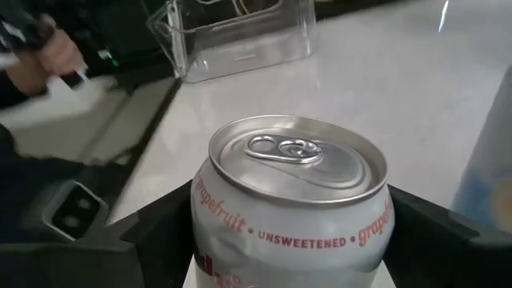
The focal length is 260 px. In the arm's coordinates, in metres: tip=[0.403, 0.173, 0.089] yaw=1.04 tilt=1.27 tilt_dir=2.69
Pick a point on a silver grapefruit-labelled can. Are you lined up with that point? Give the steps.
Silver grapefruit-labelled can: pixel (294, 215)
Where the gripper would land if lowered straight down: (285, 189)
Error right in the image ≈ 0.005 m
Error up in the image ≈ -0.033 m
Image right, in the arm's axes = (cos(yaw), sin(yaw)) = (cos(1.04), sin(1.04)) = (0.506, 0.862)
Image up, in the arm's axes = (-sin(yaw), cos(yaw)) = (-0.862, 0.506)
Move = error right * image right + error up * image up = 0.005 * (0.506, 0.862) + (-0.033) * (-0.862, 0.506) = (0.031, -0.012) m
New position = tip + move = (0.403, 0.173) + (0.031, -0.012) = (0.434, 0.161) m
Distance to move = sqrt(0.031^2 + (-0.012)^2) = 0.033 m
Lined up (within 0.02 m)? 0.033 >= 0.02, so no
